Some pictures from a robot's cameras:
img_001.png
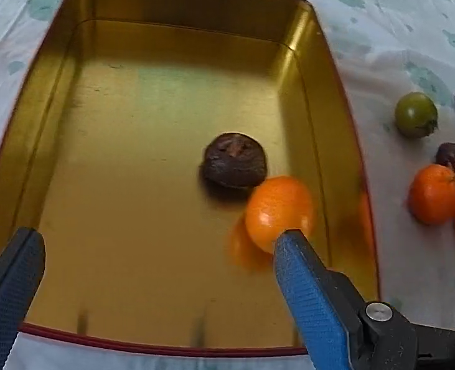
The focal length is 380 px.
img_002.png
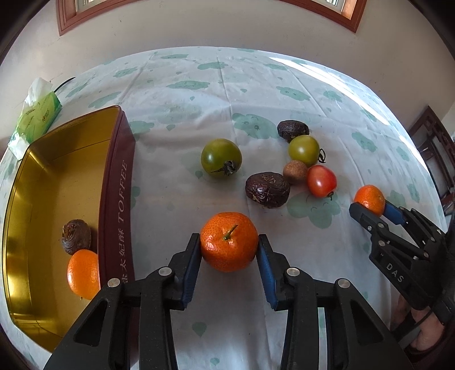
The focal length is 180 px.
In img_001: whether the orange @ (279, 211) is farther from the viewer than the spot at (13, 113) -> yep
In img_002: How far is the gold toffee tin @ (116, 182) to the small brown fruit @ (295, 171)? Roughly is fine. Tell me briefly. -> About 16 centimetres.
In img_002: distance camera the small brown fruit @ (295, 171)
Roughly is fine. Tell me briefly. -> Maybe 16 centimetres.
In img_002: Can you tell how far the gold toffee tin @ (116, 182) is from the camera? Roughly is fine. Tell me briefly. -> 12 centimetres.
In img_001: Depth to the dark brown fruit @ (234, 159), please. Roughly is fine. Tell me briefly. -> It's about 21 centimetres away.
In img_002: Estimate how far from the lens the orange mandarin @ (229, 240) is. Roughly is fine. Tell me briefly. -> The depth is 10 centimetres.
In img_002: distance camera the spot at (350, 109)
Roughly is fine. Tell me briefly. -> The spot at (350, 109) sits about 28 centimetres away.
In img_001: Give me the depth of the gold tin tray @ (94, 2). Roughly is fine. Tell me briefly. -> 25 centimetres from the camera.
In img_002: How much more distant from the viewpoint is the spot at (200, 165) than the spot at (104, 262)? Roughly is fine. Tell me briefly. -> By about 9 centimetres.
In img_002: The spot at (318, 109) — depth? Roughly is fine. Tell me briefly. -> Looks like 25 centimetres.
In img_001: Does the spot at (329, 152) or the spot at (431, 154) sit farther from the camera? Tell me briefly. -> The farther one is the spot at (431, 154).
